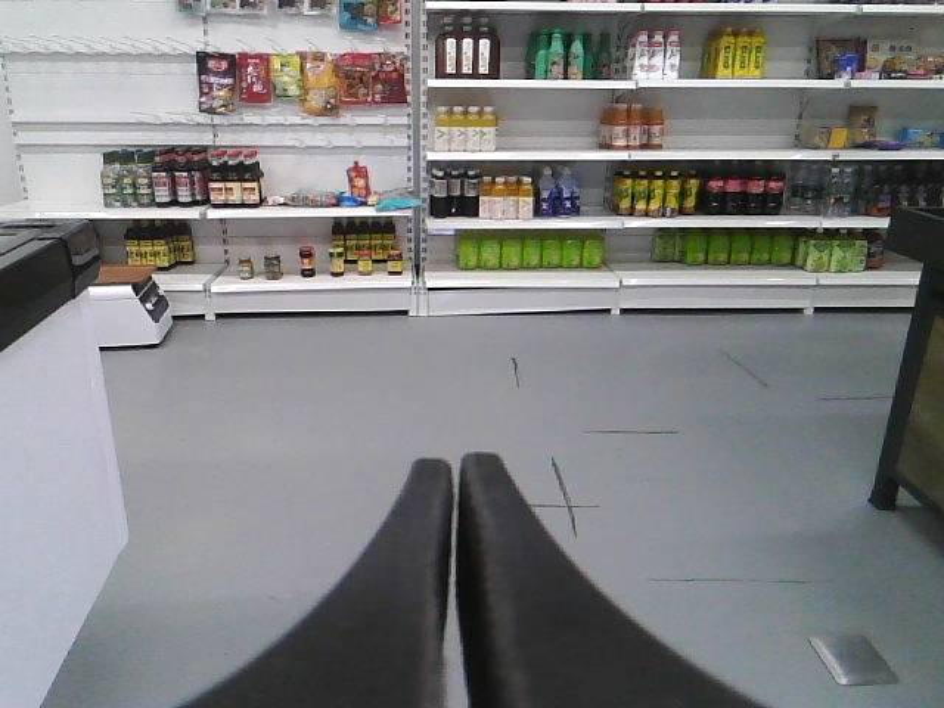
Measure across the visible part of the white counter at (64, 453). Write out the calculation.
Actual size ≈ 43.9 cm
Opposite edges: (64, 306), (64, 660)
Apparent size = 660 − 306 = 354 px
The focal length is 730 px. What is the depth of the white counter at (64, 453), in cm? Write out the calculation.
Depth = focal length × actual size ÷ apparent size = 730 × 43.9 ÷ 354 = 90.5 cm
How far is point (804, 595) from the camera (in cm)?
151.4
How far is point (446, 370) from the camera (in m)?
2.631
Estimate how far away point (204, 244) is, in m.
3.470
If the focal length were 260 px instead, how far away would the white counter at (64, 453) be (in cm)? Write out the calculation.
Depth = focal length × actual size ÷ apparent size = 260 × 43.9 ÷ 354 = 32.2 cm
